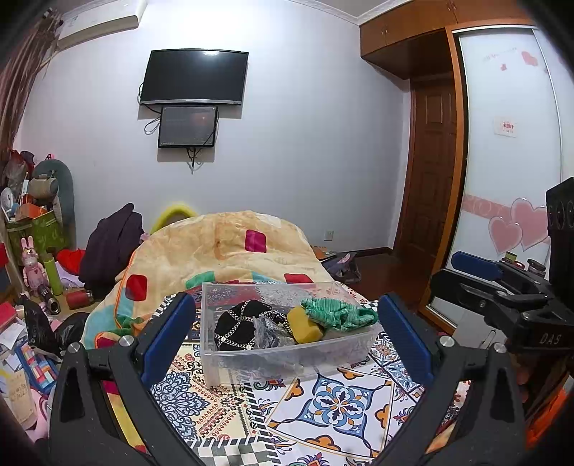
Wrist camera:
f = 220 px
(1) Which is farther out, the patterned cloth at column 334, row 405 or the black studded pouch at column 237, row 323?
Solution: black studded pouch
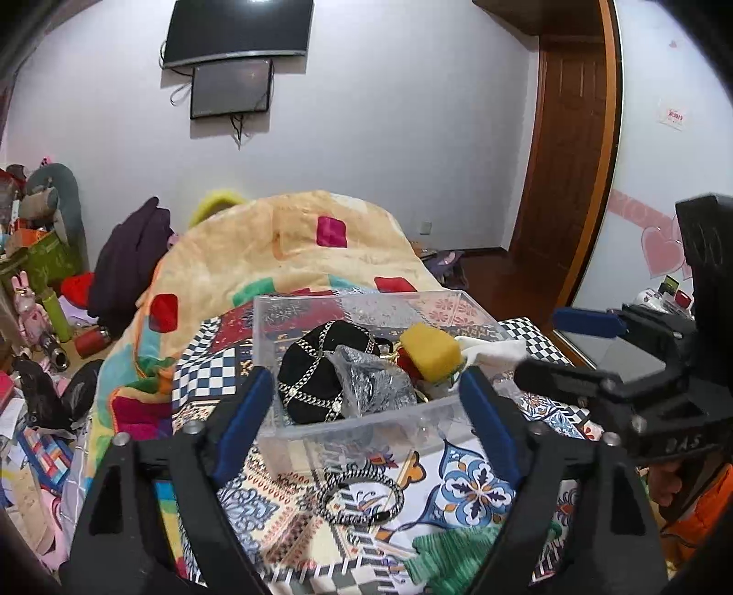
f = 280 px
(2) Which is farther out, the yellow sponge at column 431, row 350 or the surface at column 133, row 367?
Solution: surface at column 133, row 367
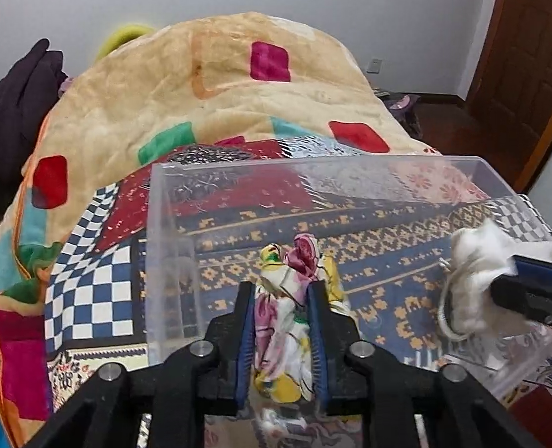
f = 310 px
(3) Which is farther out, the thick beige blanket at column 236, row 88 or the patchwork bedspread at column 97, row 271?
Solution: thick beige blanket
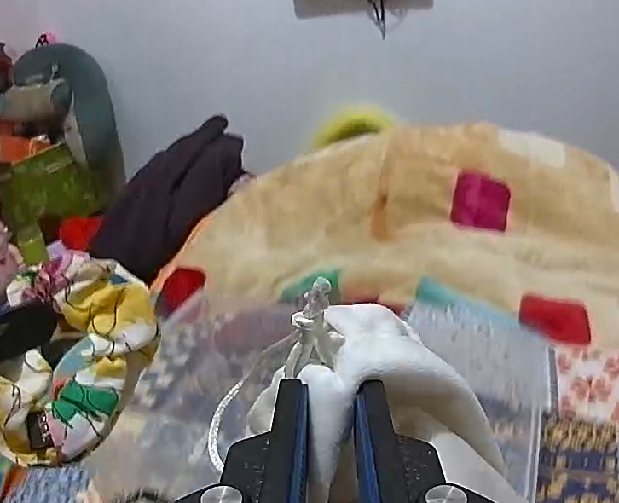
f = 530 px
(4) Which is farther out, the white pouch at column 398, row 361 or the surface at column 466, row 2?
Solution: surface at column 466, row 2
